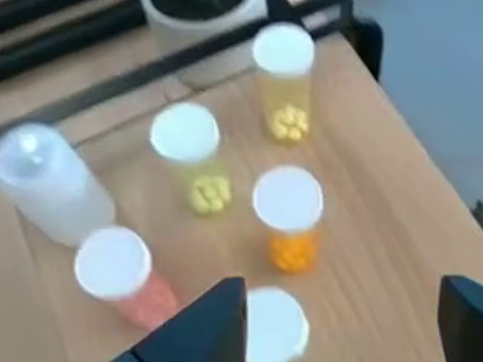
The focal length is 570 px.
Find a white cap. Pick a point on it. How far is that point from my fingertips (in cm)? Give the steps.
Where the fingertips would meet: at (352, 298), depth: about 10.9 cm
White cap: at (114, 254), depth: about 20.4 cm
Ahead = object depth - fingertip depth = 20.4 - 10.9 = 9.5 cm
Right of the fingertips: about -7.7 cm
Down from the fingertips: about 0.0 cm
Straight-line distance = sqrt(ahead^2 + right^2 + down^2) = sqrt(9.5^2 + (-7.7)^2 + 0.0^2) = 12.2 cm
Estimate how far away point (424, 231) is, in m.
0.28
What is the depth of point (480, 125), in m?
1.47
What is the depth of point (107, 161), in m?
0.29
